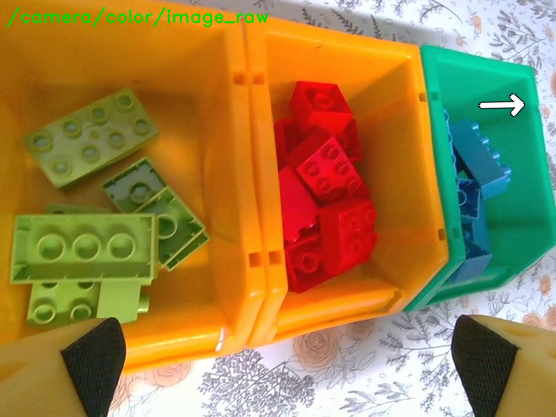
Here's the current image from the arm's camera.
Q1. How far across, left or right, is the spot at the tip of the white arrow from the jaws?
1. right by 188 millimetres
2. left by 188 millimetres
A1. 1

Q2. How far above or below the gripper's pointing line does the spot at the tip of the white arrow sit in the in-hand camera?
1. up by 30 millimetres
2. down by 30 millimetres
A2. 1

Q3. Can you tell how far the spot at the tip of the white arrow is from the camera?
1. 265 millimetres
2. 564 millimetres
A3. 1

